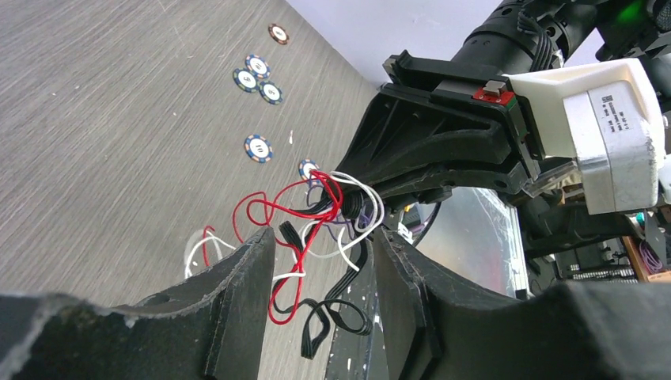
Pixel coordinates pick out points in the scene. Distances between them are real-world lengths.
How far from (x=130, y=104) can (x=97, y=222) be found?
5.27 inches

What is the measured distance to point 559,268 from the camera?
3.105 metres

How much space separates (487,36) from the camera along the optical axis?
0.675 ft

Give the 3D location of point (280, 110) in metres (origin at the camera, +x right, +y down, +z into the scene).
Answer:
(-0.082, -0.120, 0.513)

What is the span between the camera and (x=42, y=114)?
30.3cm

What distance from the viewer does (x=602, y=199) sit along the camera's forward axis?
0.465ft

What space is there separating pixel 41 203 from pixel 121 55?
0.188m

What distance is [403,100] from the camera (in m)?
0.214

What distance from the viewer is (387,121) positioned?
0.736 feet

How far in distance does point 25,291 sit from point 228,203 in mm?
188

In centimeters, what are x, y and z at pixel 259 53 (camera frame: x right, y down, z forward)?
(-11.9, -21.3, 52.9)

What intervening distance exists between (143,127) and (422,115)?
29.9cm

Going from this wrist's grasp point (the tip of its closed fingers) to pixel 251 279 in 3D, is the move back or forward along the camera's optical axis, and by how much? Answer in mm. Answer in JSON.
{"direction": "back", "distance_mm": 52}

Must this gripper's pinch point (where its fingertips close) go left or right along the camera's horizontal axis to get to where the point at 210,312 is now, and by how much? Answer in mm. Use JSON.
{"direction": "left", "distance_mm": 21}

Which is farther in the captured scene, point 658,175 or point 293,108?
point 293,108

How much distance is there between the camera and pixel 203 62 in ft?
1.474

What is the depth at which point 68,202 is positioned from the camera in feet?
0.954

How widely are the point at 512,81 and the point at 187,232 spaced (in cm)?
31.6

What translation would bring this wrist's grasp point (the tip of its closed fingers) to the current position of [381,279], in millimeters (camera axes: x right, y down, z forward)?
(20, 14, -26)

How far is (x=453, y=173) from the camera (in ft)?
0.674

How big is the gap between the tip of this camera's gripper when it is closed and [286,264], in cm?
27.9

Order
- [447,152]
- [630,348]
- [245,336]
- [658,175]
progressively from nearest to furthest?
[630,348]
[245,336]
[658,175]
[447,152]

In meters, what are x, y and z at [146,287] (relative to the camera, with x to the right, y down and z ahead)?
(-0.170, 0.087, 0.306)

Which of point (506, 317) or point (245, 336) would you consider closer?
point (506, 317)

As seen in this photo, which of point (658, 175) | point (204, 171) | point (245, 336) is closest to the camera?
point (245, 336)

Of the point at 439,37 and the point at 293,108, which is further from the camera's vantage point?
the point at 439,37

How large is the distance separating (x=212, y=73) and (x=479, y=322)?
0.477 m
